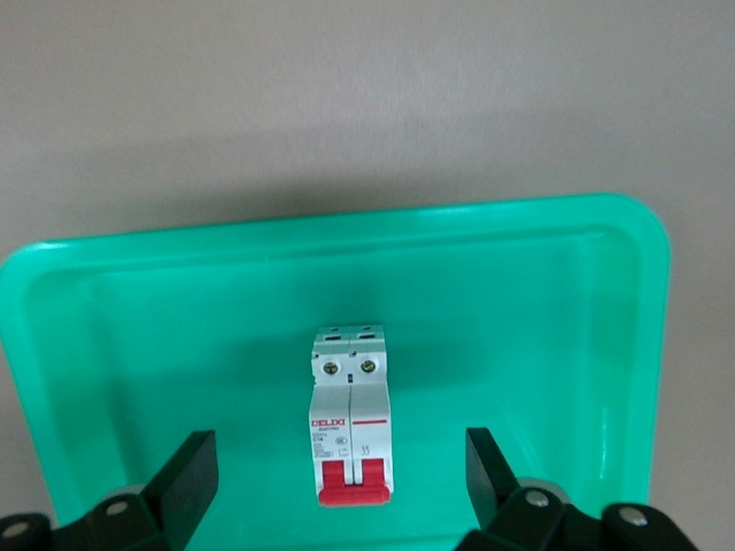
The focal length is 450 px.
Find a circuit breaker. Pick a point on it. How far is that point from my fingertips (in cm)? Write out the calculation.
Where the fingertips would meet: pixel (341, 439), depth: about 16.4 cm
Circuit breaker: pixel (350, 414), depth: about 19.0 cm
Ahead = object depth - fingertip depth = 19.0 - 16.4 = 2.6 cm
Right of the fingertips: about 0.3 cm
Down from the fingertips: about -0.1 cm
Straight-line distance = sqrt(ahead^2 + right^2 + down^2) = sqrt(2.6^2 + 0.3^2 + (-0.1)^2) = 2.6 cm
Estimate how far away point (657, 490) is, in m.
0.280
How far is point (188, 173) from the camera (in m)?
0.226
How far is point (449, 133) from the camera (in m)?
0.223
